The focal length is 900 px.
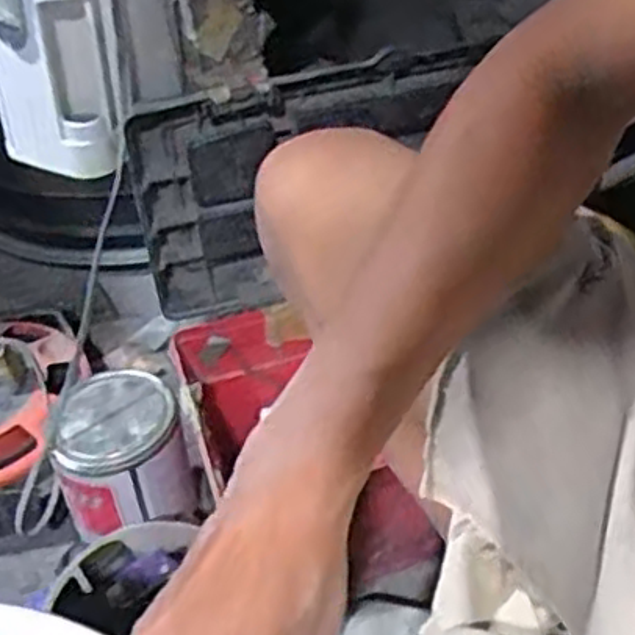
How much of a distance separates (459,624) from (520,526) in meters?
0.09

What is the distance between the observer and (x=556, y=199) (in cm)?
39.7

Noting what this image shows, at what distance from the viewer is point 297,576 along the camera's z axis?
1.171 feet

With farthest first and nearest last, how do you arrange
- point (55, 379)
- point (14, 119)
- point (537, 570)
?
point (55, 379) > point (14, 119) > point (537, 570)

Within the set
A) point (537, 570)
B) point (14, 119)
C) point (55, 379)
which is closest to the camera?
point (537, 570)

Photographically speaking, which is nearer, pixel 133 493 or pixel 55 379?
pixel 133 493

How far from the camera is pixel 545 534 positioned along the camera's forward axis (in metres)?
0.45

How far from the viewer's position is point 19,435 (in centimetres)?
77.9

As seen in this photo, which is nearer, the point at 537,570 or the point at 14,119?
the point at 537,570

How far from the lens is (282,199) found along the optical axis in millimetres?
516

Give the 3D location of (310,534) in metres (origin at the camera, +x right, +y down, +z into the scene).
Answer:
(-0.002, 0.084, 0.360)

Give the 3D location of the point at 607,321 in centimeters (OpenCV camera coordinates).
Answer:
(14.6, 0.2, 44.3)

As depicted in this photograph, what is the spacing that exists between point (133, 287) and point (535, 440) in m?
0.69

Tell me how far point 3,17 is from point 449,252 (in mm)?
385

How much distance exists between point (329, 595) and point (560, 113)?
0.22 m

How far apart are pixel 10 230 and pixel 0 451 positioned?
0.34 m

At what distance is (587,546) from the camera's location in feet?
1.44

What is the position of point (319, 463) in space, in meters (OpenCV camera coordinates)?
(0.002, 0.058, 0.366)

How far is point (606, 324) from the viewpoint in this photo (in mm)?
443

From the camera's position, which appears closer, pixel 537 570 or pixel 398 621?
pixel 537 570

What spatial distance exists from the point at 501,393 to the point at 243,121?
31.3cm

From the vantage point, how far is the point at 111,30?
2.061 feet

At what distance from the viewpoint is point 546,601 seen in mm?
438
